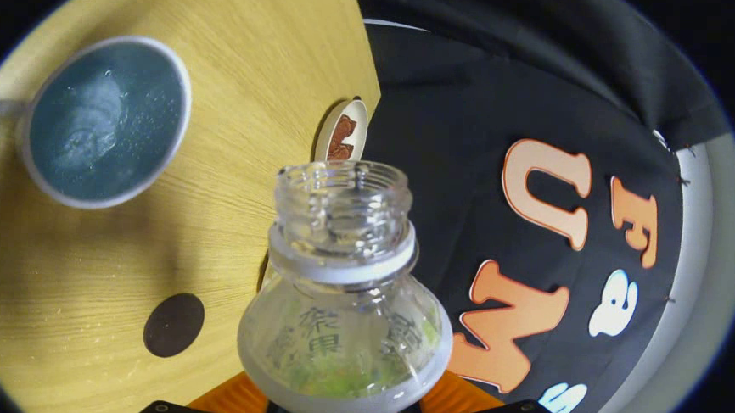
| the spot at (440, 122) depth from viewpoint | 72.3 cm. |
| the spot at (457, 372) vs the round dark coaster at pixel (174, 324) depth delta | 29.1 cm. |
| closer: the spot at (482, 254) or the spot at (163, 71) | The spot at (163, 71). |
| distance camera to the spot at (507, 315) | 52.9 cm. |
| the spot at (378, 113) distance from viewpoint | 75.7 cm. |
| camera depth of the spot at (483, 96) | 73.6 cm. |
